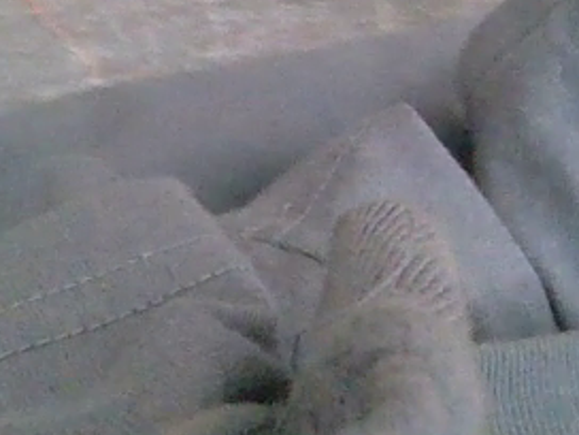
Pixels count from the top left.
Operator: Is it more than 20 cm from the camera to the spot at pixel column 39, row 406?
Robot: no
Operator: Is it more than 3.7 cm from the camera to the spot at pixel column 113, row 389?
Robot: yes
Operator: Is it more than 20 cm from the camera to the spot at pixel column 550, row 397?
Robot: no
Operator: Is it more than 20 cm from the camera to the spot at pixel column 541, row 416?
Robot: no
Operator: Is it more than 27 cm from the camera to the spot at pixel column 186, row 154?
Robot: no
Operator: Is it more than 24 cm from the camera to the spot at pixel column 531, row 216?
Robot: no
